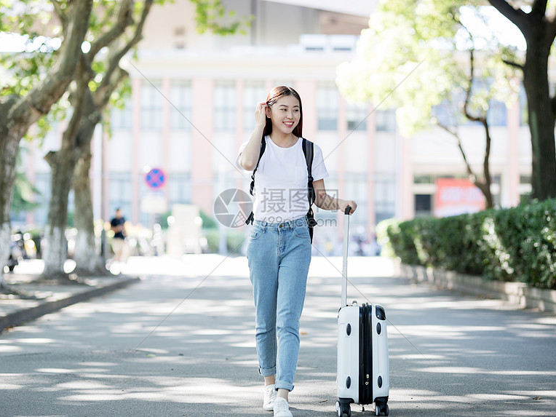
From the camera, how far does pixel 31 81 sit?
2069 centimetres

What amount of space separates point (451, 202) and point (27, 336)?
120ft

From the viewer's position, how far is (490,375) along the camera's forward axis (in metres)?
6.53

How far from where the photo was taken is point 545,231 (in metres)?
11.4

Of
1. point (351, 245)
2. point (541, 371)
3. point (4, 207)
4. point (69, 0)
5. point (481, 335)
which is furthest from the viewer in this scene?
point (351, 245)

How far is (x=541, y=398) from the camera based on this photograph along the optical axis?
5.50 meters

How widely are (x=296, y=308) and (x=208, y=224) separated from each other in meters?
40.4

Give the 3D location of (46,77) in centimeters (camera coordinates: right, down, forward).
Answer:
(-380, -215, 1362)

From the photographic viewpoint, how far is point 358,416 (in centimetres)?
502

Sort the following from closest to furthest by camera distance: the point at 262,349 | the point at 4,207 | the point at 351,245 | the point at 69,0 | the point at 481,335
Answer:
1. the point at 262,349
2. the point at 481,335
3. the point at 4,207
4. the point at 69,0
5. the point at 351,245

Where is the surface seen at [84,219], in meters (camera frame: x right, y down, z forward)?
(-4.51, 0.25, 19.27)

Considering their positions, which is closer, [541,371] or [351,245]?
[541,371]

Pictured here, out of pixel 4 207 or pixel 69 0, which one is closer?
pixel 4 207

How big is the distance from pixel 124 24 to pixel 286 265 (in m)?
12.5

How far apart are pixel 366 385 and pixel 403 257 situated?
1904cm

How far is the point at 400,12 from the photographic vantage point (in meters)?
22.5

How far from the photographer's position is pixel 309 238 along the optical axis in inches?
206

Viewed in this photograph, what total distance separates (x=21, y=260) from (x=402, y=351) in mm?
25715

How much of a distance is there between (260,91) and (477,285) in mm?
34777

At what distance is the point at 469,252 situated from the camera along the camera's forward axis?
55.1ft

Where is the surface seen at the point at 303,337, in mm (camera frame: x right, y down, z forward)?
(282, 1447, 9321)

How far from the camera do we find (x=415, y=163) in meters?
47.0

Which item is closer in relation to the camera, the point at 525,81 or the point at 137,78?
the point at 525,81
